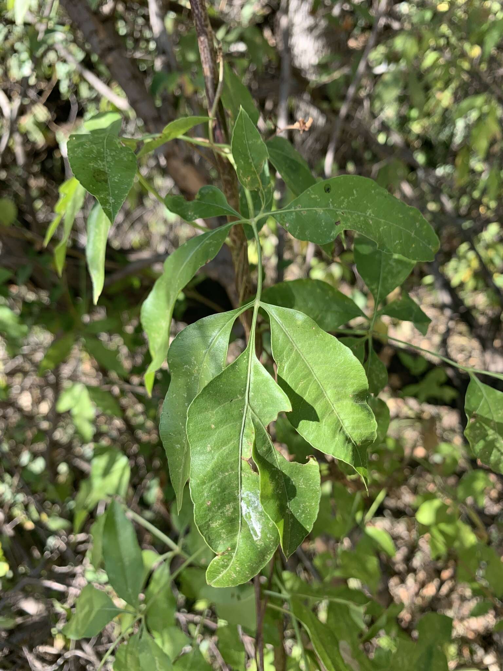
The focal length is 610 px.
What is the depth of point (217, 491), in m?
0.212
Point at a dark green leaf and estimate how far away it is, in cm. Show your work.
Position in the image: (187, 384)
Opposite edges: (179, 511), (209, 316)
Size in the image = √((209 − 179)² + (511 − 316)²) = 197 px
Physical size ≈ 7.5 cm
Distance = focal length × physical size ÷ size in the image = 610 × 7.5 ÷ 197 = 23.2 cm
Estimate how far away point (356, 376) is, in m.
0.220
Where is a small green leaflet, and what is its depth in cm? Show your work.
Position in the image: (231, 468)
Opposite edges: (227, 586), (251, 339)
Size in the image = √((251 − 227)² + (586 − 339)²) = 248 px
Physical size ≈ 8.7 cm
Distance = focal length × physical size ÷ size in the image = 610 × 8.7 ÷ 248 = 21.4 cm
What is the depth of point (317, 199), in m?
0.245
